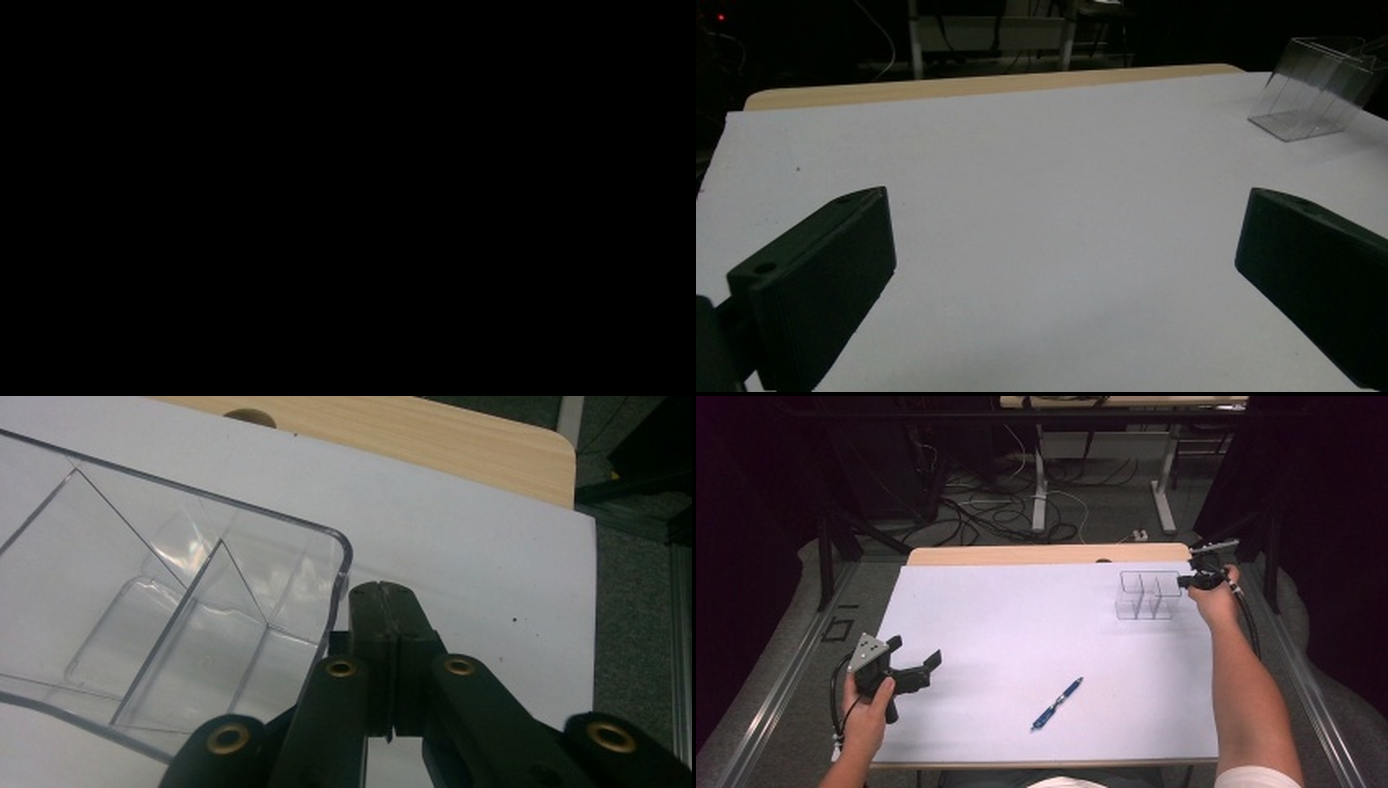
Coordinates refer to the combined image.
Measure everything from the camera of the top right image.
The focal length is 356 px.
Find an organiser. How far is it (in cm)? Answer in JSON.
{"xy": [1316, 90], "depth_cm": 39.2}
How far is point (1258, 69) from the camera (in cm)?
128.5
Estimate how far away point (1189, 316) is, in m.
0.220
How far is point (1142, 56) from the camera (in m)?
1.477
